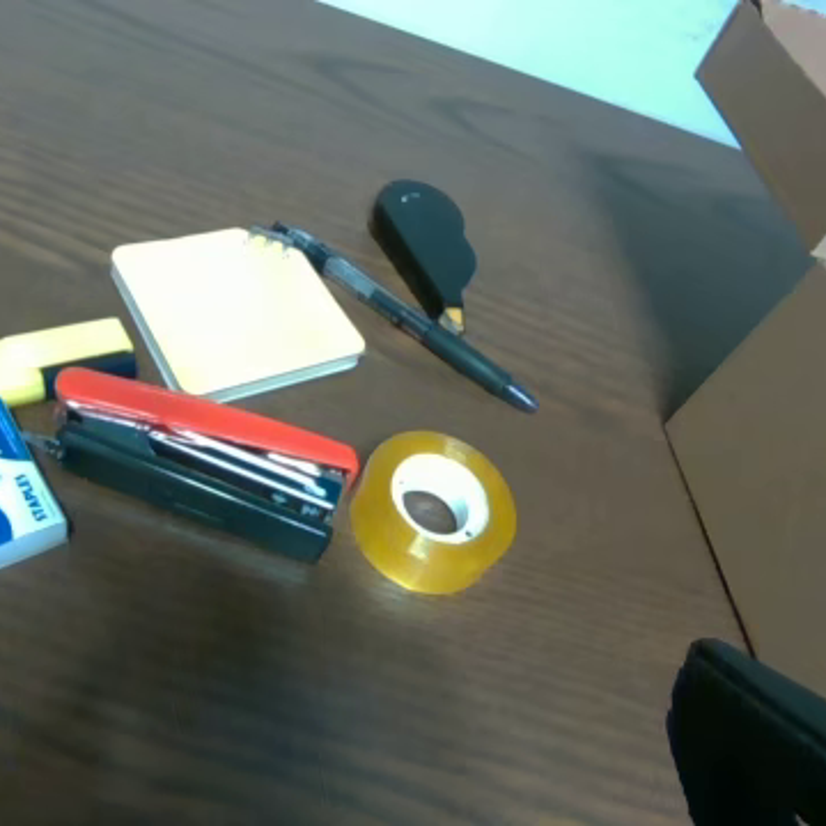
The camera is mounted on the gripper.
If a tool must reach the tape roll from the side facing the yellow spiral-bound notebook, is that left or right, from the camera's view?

left

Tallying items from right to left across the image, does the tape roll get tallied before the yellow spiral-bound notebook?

yes

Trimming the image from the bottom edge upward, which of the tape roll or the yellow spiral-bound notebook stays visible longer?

the yellow spiral-bound notebook

